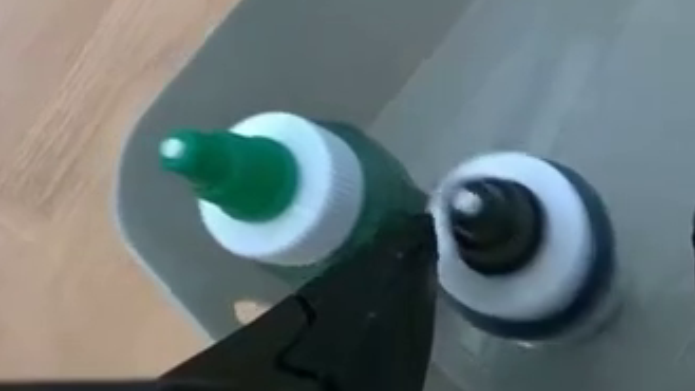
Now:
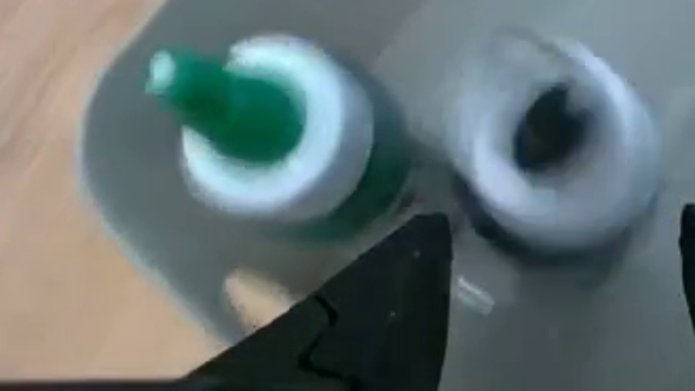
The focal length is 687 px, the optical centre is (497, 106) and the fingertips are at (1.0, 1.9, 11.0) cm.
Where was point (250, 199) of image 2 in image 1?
[250, 251]
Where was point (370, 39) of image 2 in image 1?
[370, 103]
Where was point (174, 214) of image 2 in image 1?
[193, 251]
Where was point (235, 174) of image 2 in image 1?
[237, 229]
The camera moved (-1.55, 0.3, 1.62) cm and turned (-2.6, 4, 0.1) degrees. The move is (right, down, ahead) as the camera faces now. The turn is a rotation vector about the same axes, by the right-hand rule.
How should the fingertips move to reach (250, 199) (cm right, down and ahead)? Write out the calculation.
In image 1: (250, 251)
Lens distortion: small
Without the rotation = (250, 251) rotated by (2.6, -4, -0.1) degrees = (197, 223)
Shift in x = 197 − 250 = -53 px
Pixels from centre = 197 − 497 = -300 px
Depth = (focal length × move right − pixels from centre × move ahead) ÷ shift = (687 × (-1.55) − (-300) × 1.62) ÷ (-53) = (-1064.85 − (-486)) ÷ (-53) = -578.85 ÷ (-53) = 10.9 cm
Right of the camera = (x − centre x) × depth ÷ focal length = (250 − 497) × 10.9 ÷ 687 = -3.9 cm
Down from the camera = (y − centre y) × depth ÷ focal length = (199 − 106) × 10.9 ÷ 687 = 1.5 cm
Offset = (right, down, depth) − fingertips = (-3.9, 1.5, 10.9) − (1.0, 1.9, 11.0) = (-4.9, -0.4, -0.1) cm
Would closing now pinch that exact spot? maybe
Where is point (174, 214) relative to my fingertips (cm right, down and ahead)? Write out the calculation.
In image 1: (193, 251)
Lens distortion: small
Without the rotation = (193, 251) rotated by (2.6, -4, -0.1) degrees = (137, 224)
Shift in x = 137 − 174 = -37 px
Pixels from centre = 137 − 497 = -360 px
Depth = (focal length × move right − pixels from centre × move ahead) ÷ shift = (687 × (-1.55) − (-360) × 1.62) ÷ (-37) = (-1064.85 − (-583.2)) ÷ (-37) = -481.65 ÷ (-37) = 13.0 cm
Right of the camera = (x − centre x) × depth ÷ focal length = (174 − 497) × 13.0 ÷ 687 = -6.1 cm
Down from the camera = (y − centre y) × depth ÷ focal length = (214 − 106) × 13.0 ÷ 687 = 2.0 cm
Offset = (right, down, depth) − fingertips = (-6.1, 2.0, 13.0) − (1.0, 1.9, 11.0) = (-7.1, 0.1, 2.0) cm
Would closing now pinch that exact spot? no
